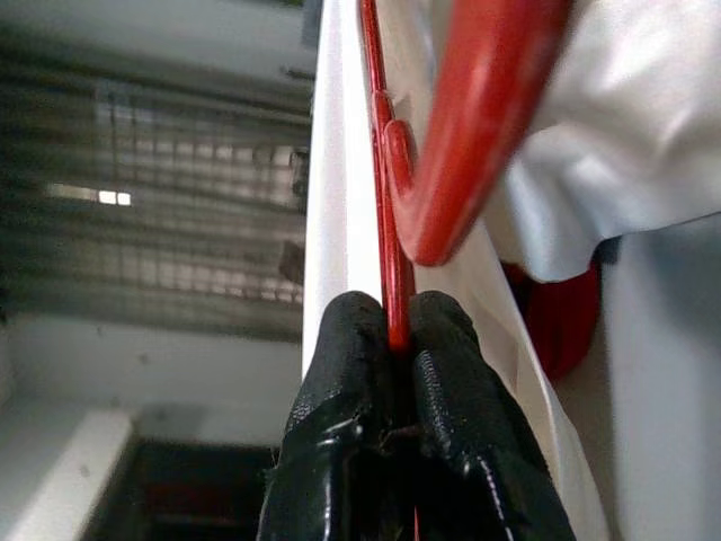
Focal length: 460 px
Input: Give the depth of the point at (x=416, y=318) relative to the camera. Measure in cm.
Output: Approx. 8 centimetres
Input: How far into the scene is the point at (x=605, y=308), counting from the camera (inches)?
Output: Approx. 9 inches
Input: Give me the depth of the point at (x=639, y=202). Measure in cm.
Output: Approx. 18 centimetres
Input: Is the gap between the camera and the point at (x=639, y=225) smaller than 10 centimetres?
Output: No
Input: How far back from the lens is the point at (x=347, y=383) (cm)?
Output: Approx. 6 centimetres
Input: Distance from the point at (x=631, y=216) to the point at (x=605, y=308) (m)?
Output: Approx. 0.05 metres
